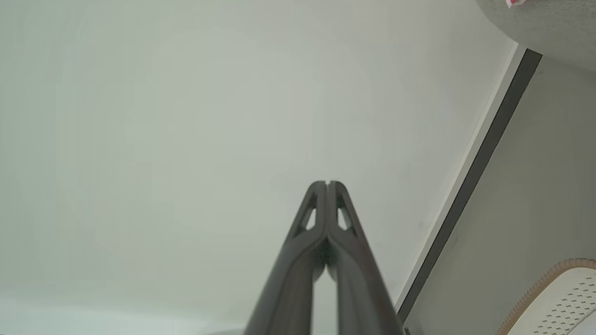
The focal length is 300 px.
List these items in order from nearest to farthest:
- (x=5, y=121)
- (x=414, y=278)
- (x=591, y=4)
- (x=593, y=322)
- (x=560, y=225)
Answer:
(x=591, y=4), (x=593, y=322), (x=560, y=225), (x=5, y=121), (x=414, y=278)

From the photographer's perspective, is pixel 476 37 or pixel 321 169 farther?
pixel 321 169

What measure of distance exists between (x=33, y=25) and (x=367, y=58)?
63.4cm

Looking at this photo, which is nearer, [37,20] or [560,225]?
[560,225]

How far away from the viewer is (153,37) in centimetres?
59.5

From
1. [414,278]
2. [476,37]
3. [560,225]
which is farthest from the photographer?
[414,278]

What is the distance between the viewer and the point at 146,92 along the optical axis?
65.0 centimetres

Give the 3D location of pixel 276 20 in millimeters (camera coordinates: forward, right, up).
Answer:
(566, -40, 273)

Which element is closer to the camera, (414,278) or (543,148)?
(543,148)

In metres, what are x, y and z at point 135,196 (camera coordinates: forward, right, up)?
(0.786, -0.403, -0.073)

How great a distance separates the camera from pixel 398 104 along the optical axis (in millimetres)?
636

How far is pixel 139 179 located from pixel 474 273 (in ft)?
2.793

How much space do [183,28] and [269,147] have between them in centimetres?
28.5

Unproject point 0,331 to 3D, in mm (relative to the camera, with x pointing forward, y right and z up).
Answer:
(1077, -1037, -572)

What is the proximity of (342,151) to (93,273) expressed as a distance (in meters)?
0.815

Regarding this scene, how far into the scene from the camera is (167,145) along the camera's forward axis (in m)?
0.710

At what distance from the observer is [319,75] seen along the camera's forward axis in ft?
2.012

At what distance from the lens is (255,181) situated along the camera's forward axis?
0.752 meters

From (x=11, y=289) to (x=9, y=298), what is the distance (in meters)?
0.054

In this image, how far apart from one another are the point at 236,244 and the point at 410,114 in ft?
1.888

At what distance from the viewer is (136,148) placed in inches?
28.28

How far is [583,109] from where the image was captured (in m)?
0.461

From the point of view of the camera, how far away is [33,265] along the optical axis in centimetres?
91.4
